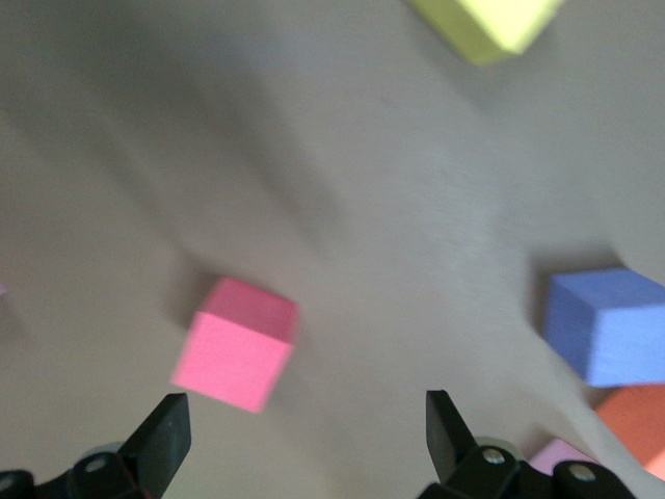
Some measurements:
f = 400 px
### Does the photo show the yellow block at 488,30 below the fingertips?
nope

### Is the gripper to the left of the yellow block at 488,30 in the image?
yep

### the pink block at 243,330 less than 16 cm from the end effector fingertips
yep

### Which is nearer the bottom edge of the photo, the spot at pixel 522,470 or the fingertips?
the spot at pixel 522,470

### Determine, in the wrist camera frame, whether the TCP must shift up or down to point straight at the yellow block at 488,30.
up

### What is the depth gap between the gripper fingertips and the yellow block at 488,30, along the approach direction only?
5.3 cm

